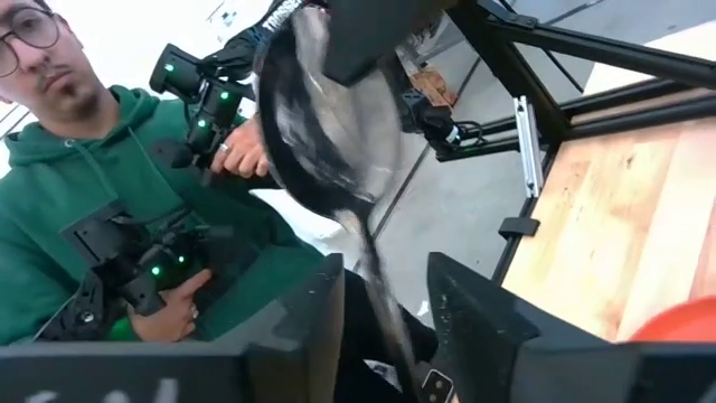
**Question:** how far between pixel x=682, y=349 and pixel x=587, y=352
Give it in cm. Answer in a sentence.
**Answer:** Taking depth into account, pixel x=682, y=349 and pixel x=587, y=352 are 1 centimetre apart.

**Question:** how far between pixel x=634, y=75 and pixel x=663, y=319
Give it in cm. Answer in a sentence.
**Answer:** Taking depth into account, pixel x=634, y=75 and pixel x=663, y=319 are 39 centimetres apart.

**Question:** how far between pixel x=633, y=121 and pixel x=518, y=240
Give it in cm. Answer in a sentence.
**Answer:** Taking depth into account, pixel x=633, y=121 and pixel x=518, y=240 are 22 centimetres apart.

**Question:** I want to know how far pixel x=633, y=121 is from the camera. Give it in cm. Answer in a sentence.
**Answer:** From the lens, pixel x=633, y=121 is about 48 centimetres away.

**Question:** What's the camera depth reading for pixel x=587, y=352, in cm? Answer in a sentence.
**Answer:** The distance from the camera to pixel x=587, y=352 is 5 centimetres.

**Question:** Which one is closer to the lens, pixel x=518, y=240 or pixel x=682, y=349, in this image? Answer in a sentence.
**Answer:** Of pixel x=518, y=240 and pixel x=682, y=349, the lower depth value goes to pixel x=682, y=349.

**Question:** Looking at this photo, what's the depth of pixel x=663, y=319, in cm? Answer in a sentence.
**Answer:** Pixel x=663, y=319 is at a depth of 31 centimetres.

